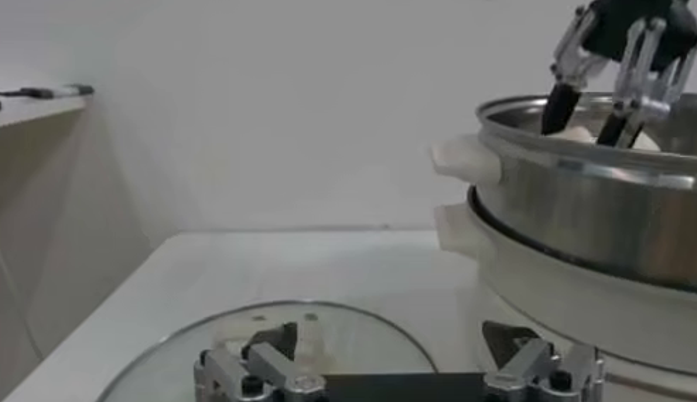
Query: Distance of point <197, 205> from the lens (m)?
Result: 0.714 meters
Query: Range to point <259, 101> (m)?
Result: 0.662 meters
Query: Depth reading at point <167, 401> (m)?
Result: 0.378 meters
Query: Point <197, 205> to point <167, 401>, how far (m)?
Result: 0.378 meters
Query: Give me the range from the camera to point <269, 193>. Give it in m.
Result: 0.703 meters
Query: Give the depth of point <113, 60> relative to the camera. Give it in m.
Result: 0.655 meters
